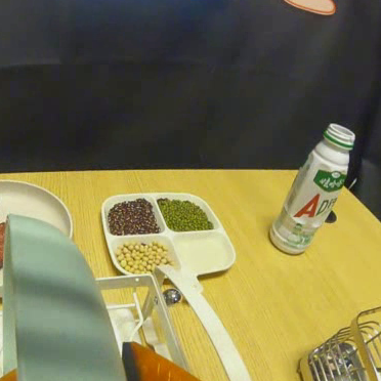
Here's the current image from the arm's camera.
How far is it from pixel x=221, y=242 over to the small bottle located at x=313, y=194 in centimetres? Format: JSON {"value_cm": 13.3}
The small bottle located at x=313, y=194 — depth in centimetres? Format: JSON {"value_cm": 38.2}
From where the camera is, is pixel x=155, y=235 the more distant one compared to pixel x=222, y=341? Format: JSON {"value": true}
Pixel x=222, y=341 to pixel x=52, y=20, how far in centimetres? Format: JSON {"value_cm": 55.1}
